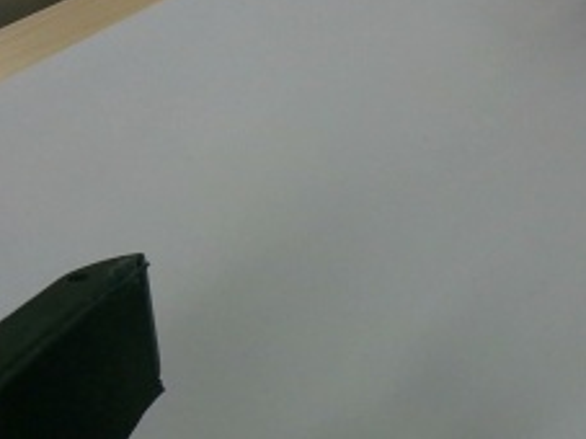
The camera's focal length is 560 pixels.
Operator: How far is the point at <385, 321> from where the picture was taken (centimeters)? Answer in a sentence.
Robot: From the lens, the point at <385, 321> is about 20.6 cm away.
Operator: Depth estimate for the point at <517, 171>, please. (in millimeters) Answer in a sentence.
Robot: In camera coordinates, the point at <517, 171> has a depth of 243 mm.
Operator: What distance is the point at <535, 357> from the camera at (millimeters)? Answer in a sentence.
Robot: From where the picture was taken, the point at <535, 357> is about 187 mm away.
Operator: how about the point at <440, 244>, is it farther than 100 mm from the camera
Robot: Yes
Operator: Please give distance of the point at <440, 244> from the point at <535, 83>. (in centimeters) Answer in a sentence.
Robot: The direct distance between the point at <440, 244> and the point at <535, 83> works out to 11.7 cm.
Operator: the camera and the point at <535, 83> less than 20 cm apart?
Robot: No
